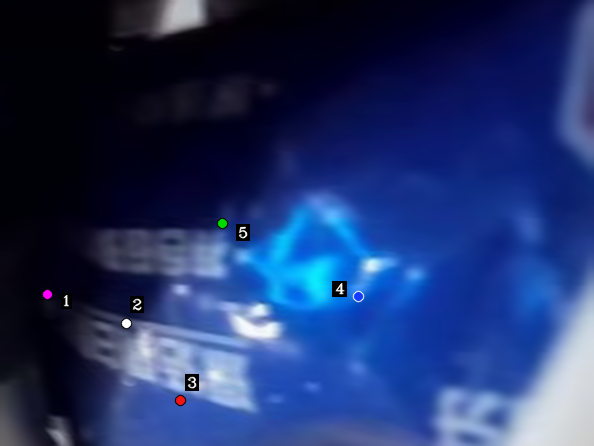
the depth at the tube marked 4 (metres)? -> 0.062
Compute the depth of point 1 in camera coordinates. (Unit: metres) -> 0.074
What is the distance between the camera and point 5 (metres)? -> 0.066
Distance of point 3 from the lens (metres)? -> 0.071
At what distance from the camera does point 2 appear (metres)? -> 0.072
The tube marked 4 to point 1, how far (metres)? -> 0.038
